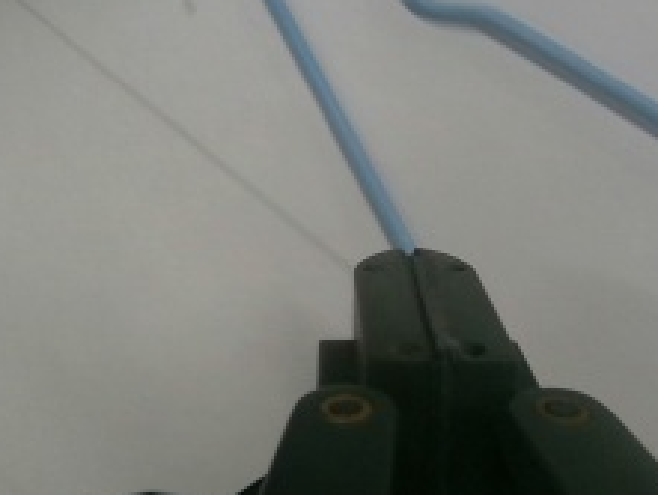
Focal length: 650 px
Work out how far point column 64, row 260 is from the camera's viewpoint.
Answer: About 6.7 inches
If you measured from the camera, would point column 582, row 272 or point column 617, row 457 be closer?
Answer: Point column 617, row 457
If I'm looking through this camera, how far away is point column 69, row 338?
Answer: About 6.4 inches
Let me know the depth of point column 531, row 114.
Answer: About 6.4 inches
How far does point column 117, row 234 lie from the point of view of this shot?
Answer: About 6.7 inches
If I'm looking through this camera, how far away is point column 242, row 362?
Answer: About 6.1 inches
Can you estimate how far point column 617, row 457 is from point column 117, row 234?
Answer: About 5.5 inches
